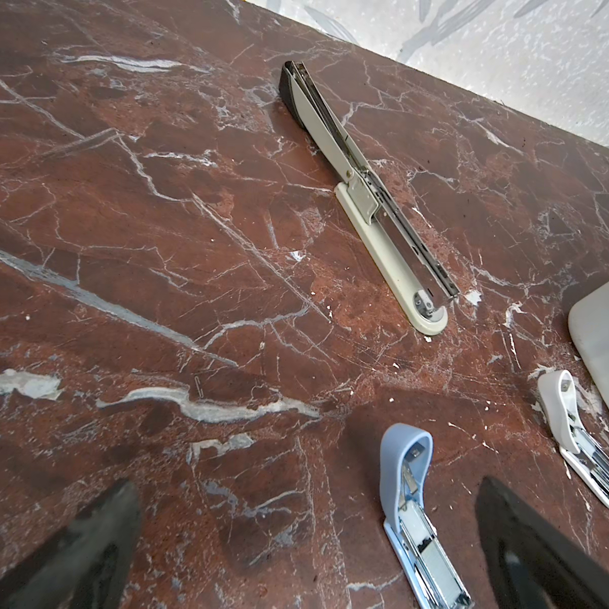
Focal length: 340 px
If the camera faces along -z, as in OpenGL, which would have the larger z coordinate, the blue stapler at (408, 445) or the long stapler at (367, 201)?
the blue stapler

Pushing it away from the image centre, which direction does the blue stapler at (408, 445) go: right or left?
right

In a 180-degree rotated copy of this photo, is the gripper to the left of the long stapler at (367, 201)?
no

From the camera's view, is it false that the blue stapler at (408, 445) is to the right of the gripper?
no

